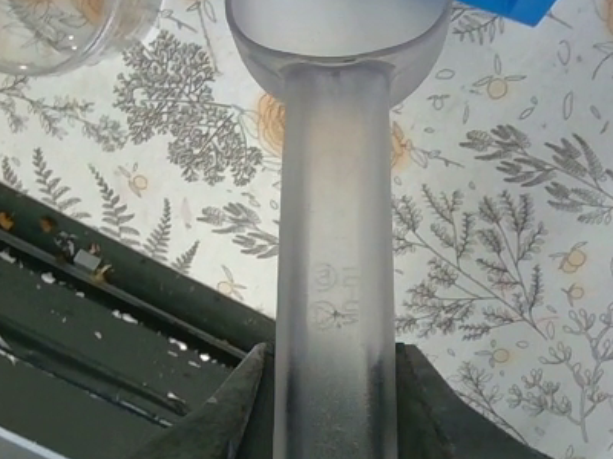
what depth is the spot at x=25, y=63 at
I need it in inches.
Approximately 13.4 inches
what depth is the spot at x=308, y=418 at
I need it in inches.
Approximately 4.8 inches
what depth is the spot at x=475, y=299 at
I need it in inches.
Approximately 14.0 inches
what depth is the spot at x=259, y=288 at
I need it in inches.
Approximately 14.6 inches
